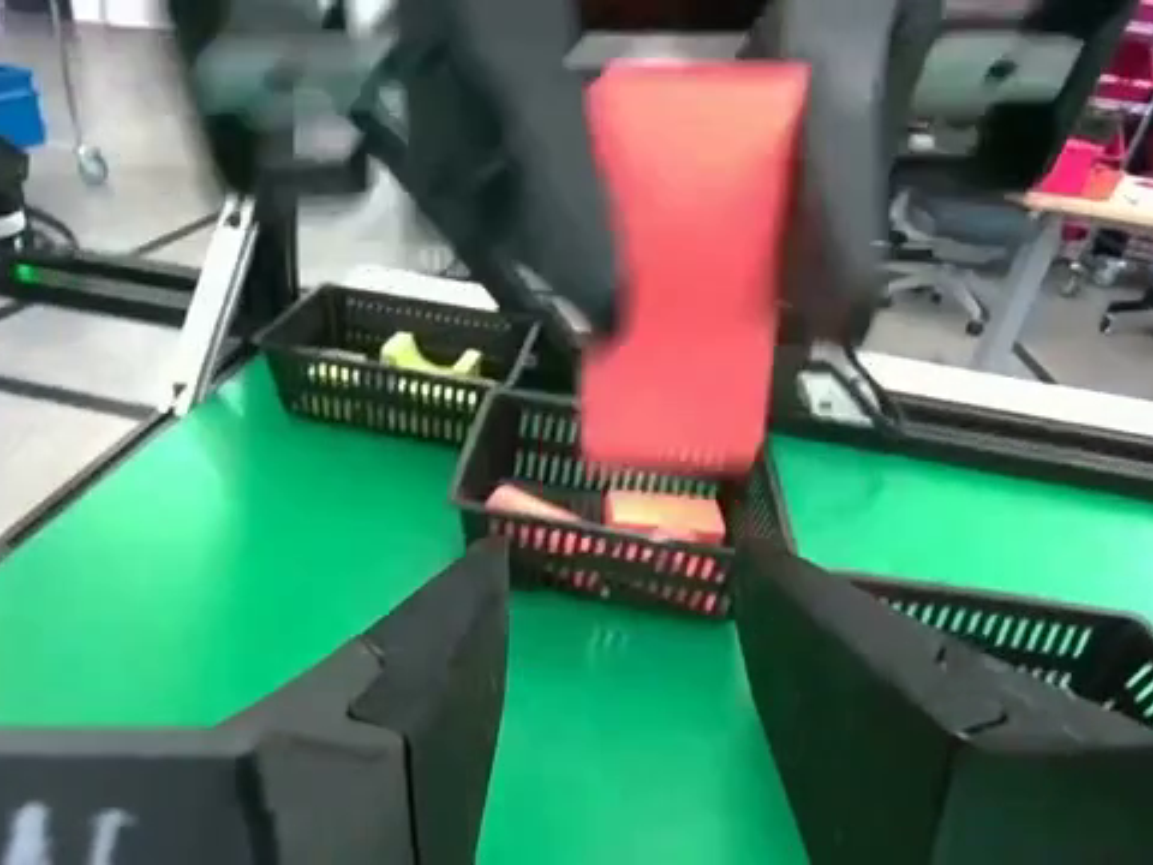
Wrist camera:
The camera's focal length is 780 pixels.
- Does the tray near <337, 388> have a width larger than 0.2 m?
= Nope
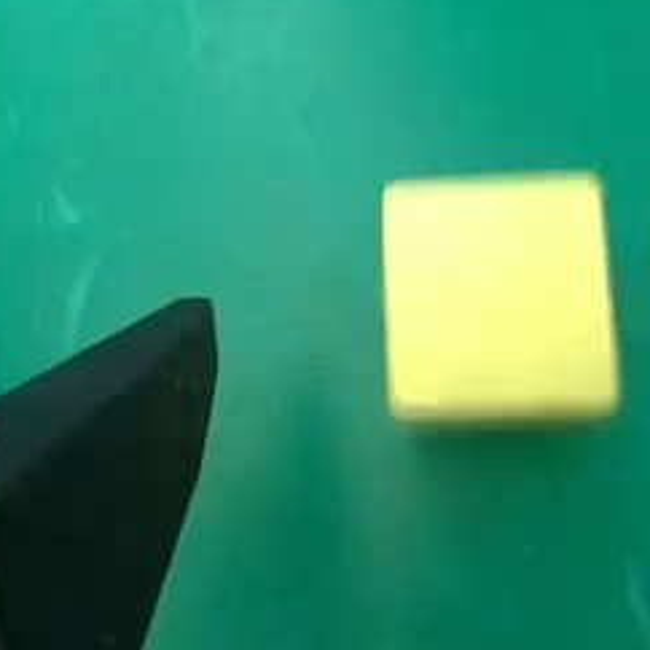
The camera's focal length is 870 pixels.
- Does the yellow cube near <498, 320> have a width larger than 0.01 m?
= Yep
